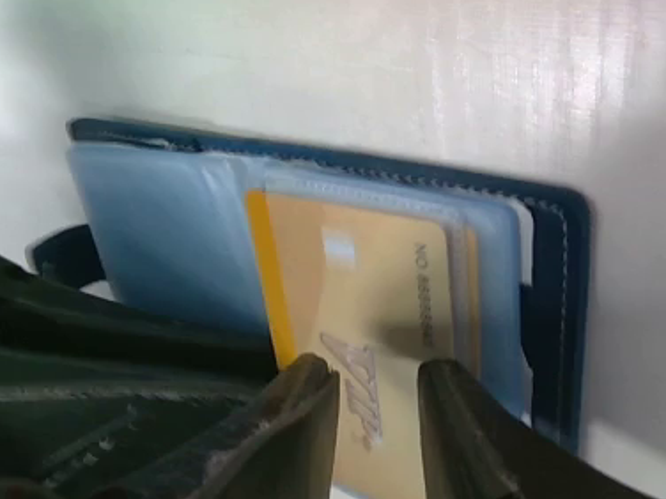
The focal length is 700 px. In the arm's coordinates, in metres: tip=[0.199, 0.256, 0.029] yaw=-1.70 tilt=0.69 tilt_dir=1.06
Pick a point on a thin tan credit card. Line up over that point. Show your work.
Thin tan credit card: at (355, 276)
Going straight down, the gripper lands at: (411, 341)
Offset right in the picture ≈ -0.016 m
Offset up in the picture ≈ 0.011 m
Picture right, in the arm's axes = (cos(yaw), sin(yaw)) = (cos(-1.70), sin(-1.70)) = (-0.129, -0.992)
Picture up, in the arm's axes = (-sin(yaw), cos(yaw)) = (0.992, -0.129)
Move = offset right × picture right + offset up × picture up = -0.016 × (-0.129, -0.992) + 0.011 × (0.992, -0.129) = (0.013, 0.014) m
New position = tip + move = (0.199, 0.256) + (0.013, 0.014) = (0.212, 0.270) m
Length of the move = √(0.013² + 0.014²) = 0.019 m
Lined up already (within 0.02 m)? 0.019 < 0.02, so yes
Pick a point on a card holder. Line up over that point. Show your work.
Card holder: at (557, 296)
Going straight down, the gripper lands at: (411, 341)
Offset right in the picture ≈ 0.029 m
Offset up in the picture ≈ 0.023 m
Picture right, in the arm's axes = (cos(yaw), sin(yaw)) = (cos(-1.70), sin(-1.70)) = (-0.129, -0.992)
Picture up, in the arm's axes = (-sin(yaw), cos(yaw)) = (0.992, -0.129)
Move = offset right × picture right + offset up × picture up = 0.029 × (-0.129, -0.992) + 0.023 × (0.992, -0.129) = (0.019, -0.032) m
New position = tip + move = (0.199, 0.256) + (0.019, -0.032) = (0.218, 0.224) m
Length of the move = √(0.019² + (-0.032)²) = 0.037 m
Lined up already (within 0.02 m)? 0.037 ≥ 0.02, so no
